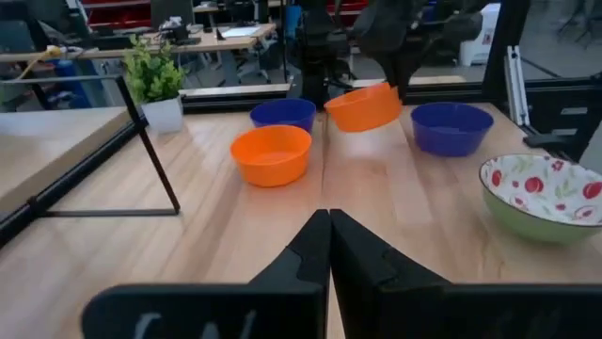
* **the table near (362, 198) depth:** 398 millimetres
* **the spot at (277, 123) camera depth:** 577 millimetres
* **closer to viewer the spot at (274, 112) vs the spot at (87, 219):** The spot at (87, 219)
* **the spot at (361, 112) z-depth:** 430 millimetres
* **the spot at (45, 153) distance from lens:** 242 millimetres
